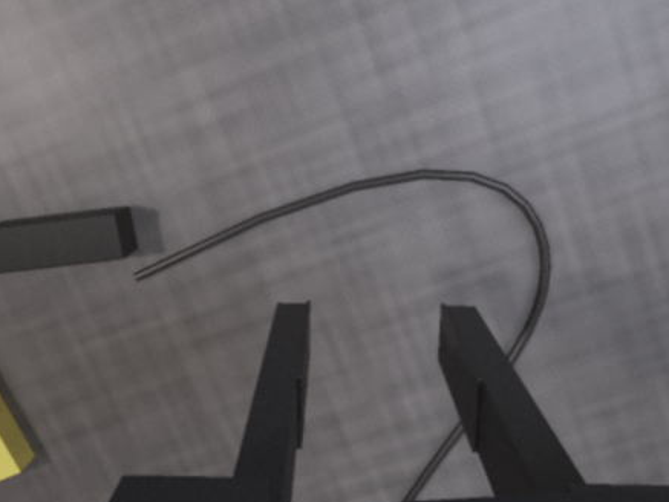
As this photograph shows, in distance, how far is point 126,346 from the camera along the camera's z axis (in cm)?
19.1

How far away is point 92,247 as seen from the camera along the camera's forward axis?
17.0 cm

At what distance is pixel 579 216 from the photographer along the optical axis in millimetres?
174

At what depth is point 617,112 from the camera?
165mm

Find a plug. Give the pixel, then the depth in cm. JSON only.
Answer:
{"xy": [42, 242], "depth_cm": 17.0}

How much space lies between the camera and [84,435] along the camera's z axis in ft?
0.659

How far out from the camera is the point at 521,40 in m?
0.161

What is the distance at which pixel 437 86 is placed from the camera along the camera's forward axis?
0.542 ft
